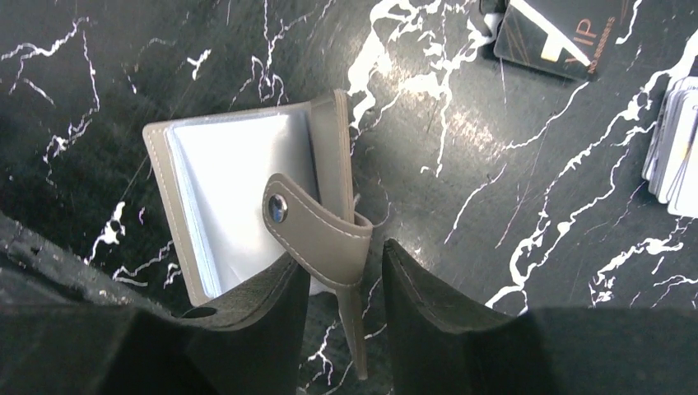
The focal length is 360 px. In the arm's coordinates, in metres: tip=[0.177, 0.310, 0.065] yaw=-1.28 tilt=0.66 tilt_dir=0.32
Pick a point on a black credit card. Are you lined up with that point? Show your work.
Black credit card: pixel (558, 34)
Where the gripper would land if lowered straight down: (345, 246)
Error right in the image ≈ 0.100 m
Error up in the image ≈ 0.091 m
Image right, in the arm's axes = (cos(yaw), sin(yaw)) = (cos(-1.28), sin(-1.28)) = (0.287, -0.958)
Image up, in the arm's axes = (-sin(yaw), cos(yaw)) = (0.958, 0.287)
Move = error right × image right + error up × image up = 0.100 × (0.287, -0.958) + 0.091 × (0.958, 0.287) = (0.116, -0.070) m
Target = tip + move = (0.177, 0.310) + (0.116, -0.070) = (0.293, 0.240) m
Length of the move = √(0.116² + (-0.070)²) = 0.135 m
Lined up (within 0.02 m)? 0.135 ≥ 0.02, so no
